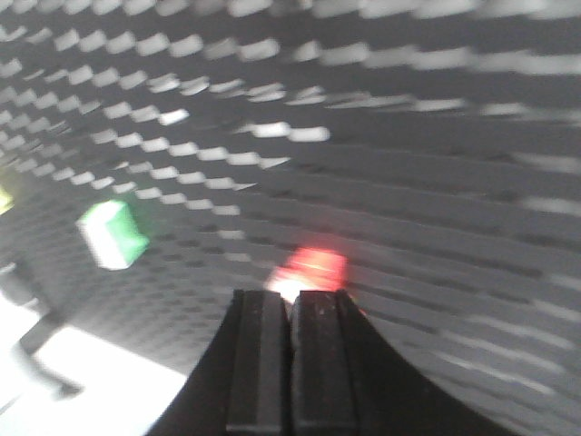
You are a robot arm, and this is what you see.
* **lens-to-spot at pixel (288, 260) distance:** 0.233 meters
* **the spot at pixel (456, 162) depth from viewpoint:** 0.163 meters
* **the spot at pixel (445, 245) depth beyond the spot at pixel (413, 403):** 0.118 meters
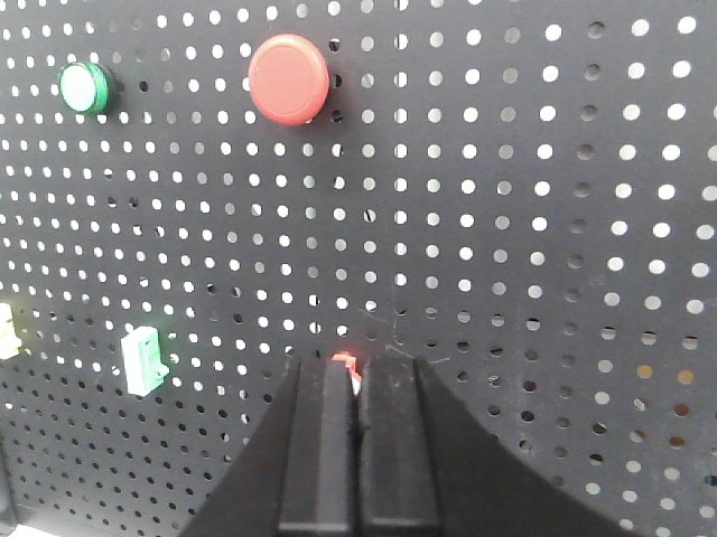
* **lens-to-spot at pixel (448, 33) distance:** 0.243 meters
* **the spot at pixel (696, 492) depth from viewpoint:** 0.254 meters
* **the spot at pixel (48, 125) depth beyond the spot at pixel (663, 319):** 0.098 meters
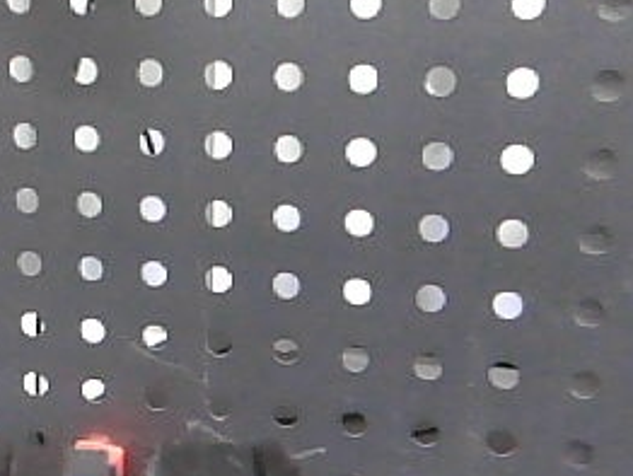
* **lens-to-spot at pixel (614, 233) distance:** 0.256 meters
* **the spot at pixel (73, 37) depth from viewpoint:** 0.269 meters
